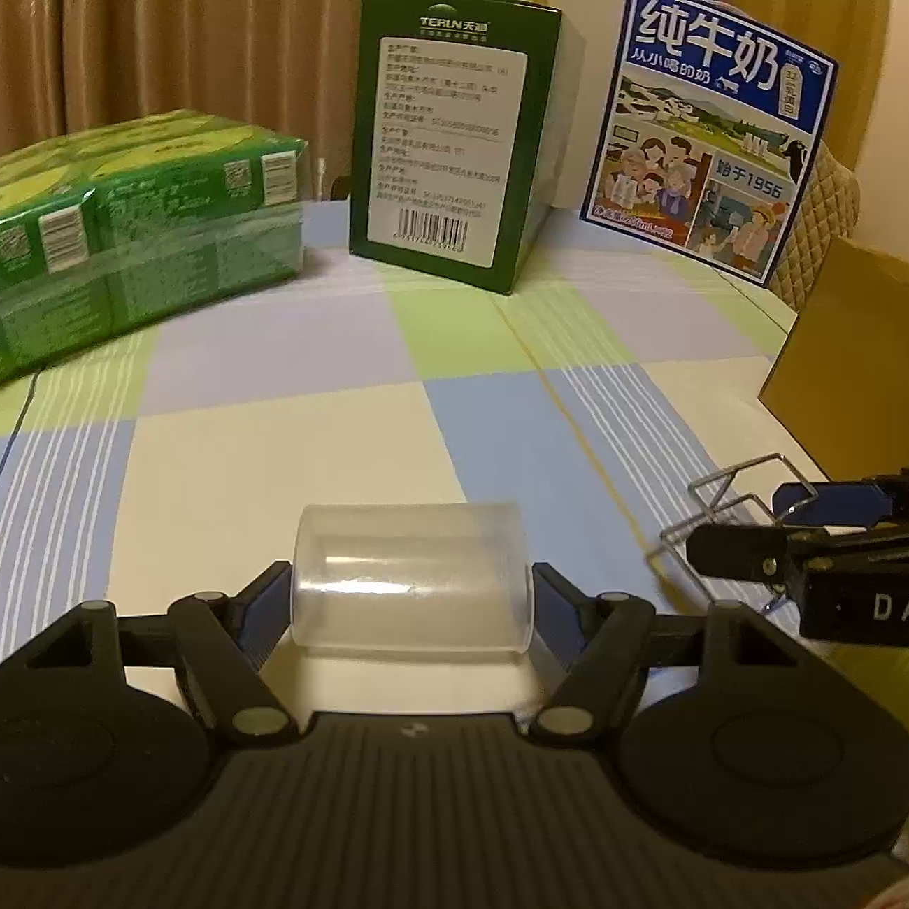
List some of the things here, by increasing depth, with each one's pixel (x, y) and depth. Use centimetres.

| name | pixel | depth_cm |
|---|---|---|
| dark green box | [465, 108] | 27.1 |
| beige quilted chair | [828, 209] | 54.9 |
| brown curtain | [289, 66] | 93.2 |

